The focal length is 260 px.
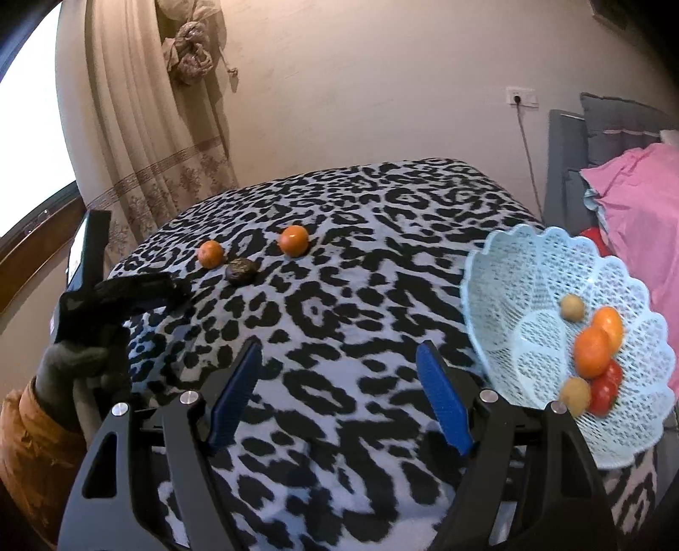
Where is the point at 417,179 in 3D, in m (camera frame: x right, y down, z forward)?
(0.152, -0.185, 0.448)

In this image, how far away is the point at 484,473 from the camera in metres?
0.042

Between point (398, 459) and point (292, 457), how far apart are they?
0.222ft

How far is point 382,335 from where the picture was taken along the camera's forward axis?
0.692 feet

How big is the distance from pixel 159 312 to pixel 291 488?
0.935 ft

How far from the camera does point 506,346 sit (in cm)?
16.7

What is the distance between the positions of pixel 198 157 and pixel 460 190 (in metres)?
1.285

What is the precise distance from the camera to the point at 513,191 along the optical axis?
41.85 inches

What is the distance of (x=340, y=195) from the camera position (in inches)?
17.55

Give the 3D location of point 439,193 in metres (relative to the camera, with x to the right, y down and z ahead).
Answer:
(0.170, -0.139, 0.388)

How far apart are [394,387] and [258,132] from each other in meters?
1.356

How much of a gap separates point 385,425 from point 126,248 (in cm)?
89.9

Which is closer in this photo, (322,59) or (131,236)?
(131,236)

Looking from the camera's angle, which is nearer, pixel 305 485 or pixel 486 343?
pixel 305 485

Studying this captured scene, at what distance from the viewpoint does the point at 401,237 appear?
0.312 meters

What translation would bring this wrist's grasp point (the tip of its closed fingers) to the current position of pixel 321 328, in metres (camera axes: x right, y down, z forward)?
(-0.014, 0.008, 0.100)

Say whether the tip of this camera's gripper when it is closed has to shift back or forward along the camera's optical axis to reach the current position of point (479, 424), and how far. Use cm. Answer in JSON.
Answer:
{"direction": "back", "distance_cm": 6.5}

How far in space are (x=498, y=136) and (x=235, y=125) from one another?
52.42 inches

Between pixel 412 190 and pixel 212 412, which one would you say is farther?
pixel 412 190

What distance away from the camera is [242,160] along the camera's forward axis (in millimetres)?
1258

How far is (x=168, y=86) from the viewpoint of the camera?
68.8 centimetres

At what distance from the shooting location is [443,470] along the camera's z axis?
114mm

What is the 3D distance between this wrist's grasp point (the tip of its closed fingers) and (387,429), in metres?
0.074

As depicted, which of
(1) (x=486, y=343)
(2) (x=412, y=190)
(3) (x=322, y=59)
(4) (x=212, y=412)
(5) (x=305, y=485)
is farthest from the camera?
(3) (x=322, y=59)

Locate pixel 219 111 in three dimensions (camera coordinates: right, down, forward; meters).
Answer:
(-0.624, -0.892, 1.089)

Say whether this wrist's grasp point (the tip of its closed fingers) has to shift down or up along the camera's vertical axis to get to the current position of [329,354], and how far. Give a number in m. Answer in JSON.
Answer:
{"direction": "down", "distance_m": 0.026}

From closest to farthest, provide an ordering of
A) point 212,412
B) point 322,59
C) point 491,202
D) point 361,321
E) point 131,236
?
point 212,412
point 361,321
point 491,202
point 131,236
point 322,59
